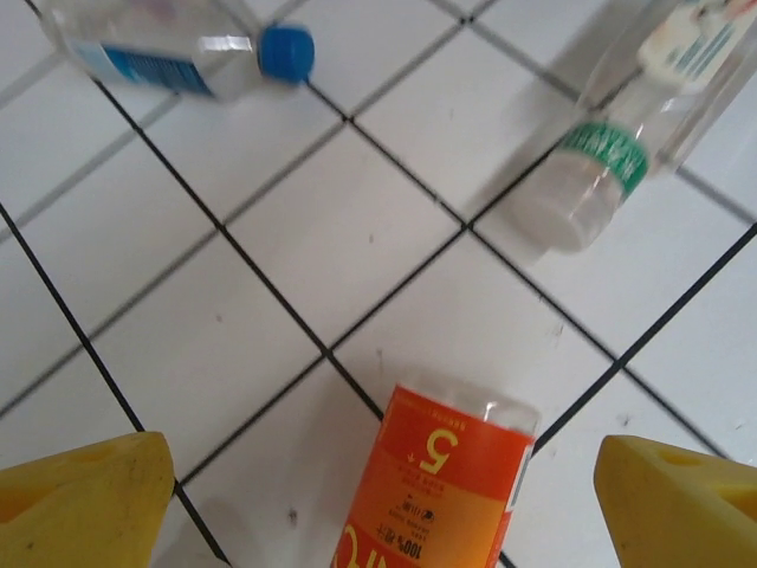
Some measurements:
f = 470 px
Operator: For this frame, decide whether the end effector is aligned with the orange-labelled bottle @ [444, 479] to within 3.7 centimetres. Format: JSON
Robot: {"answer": false}
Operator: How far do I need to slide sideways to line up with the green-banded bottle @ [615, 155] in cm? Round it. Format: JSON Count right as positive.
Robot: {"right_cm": 10}
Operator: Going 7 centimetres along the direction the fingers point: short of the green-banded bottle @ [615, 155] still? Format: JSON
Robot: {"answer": true}
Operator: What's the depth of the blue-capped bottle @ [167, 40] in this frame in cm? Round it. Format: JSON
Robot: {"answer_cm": 27}
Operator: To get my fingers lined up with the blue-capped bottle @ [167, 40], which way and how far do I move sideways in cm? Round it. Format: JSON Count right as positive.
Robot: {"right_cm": -12}
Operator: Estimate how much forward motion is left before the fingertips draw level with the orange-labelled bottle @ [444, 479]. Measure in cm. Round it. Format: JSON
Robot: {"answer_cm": 4}
